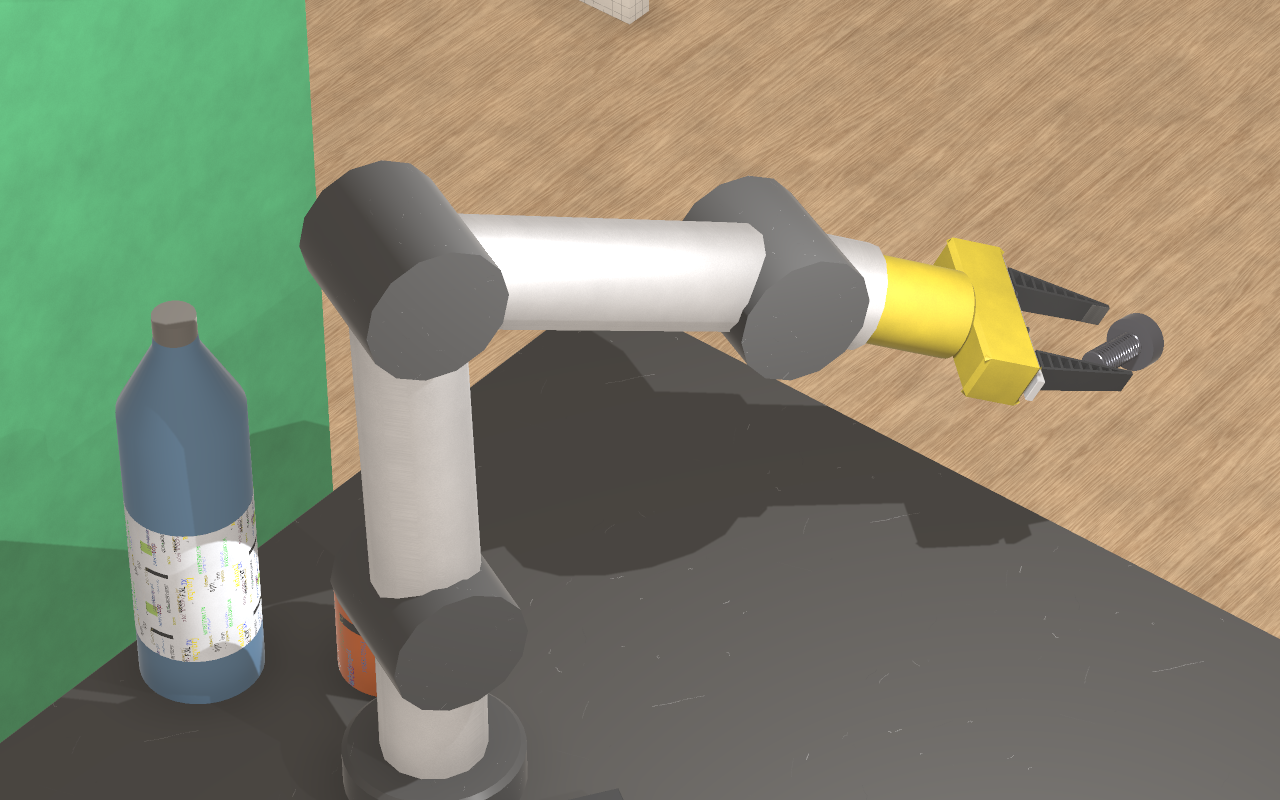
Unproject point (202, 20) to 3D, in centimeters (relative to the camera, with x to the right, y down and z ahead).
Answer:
(-33.3, -28.9, 364.8)

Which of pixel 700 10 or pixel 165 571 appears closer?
pixel 165 571

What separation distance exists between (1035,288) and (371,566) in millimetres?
520

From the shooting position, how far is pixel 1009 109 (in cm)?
510.8

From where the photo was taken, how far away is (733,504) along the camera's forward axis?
3.473 meters

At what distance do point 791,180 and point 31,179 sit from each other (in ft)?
5.168

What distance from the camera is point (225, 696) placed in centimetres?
331.5

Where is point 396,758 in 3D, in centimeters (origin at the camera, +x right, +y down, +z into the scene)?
(-16.3, 24.0, 320.7)

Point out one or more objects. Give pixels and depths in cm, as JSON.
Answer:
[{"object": "bolt", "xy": [1129, 344], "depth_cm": 331.1}]

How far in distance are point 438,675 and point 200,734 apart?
9.66 inches

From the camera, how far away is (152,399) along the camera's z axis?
3161 millimetres

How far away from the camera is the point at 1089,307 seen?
332.6 cm

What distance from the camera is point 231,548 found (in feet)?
10.619

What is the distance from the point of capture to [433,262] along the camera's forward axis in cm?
290.5

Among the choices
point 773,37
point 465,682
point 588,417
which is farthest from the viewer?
point 773,37

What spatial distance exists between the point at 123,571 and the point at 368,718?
667mm

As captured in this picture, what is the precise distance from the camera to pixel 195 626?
3.267 metres

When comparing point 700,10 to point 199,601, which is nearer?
point 199,601
